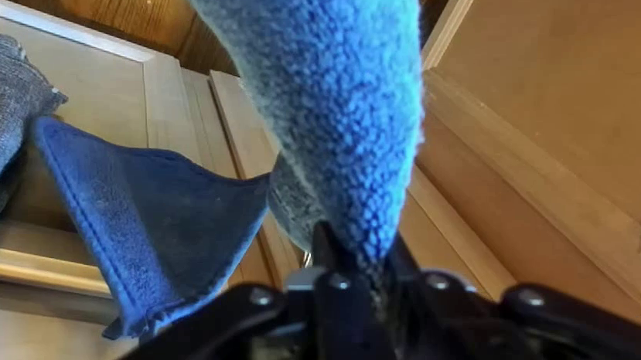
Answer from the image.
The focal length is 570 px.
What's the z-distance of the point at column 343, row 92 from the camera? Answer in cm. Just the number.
14.3

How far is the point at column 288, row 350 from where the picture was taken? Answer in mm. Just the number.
121

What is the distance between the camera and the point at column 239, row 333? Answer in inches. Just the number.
4.2

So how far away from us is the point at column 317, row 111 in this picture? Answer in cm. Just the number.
14.5

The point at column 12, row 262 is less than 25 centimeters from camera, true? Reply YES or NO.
NO

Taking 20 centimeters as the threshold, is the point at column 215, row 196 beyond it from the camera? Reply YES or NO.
YES

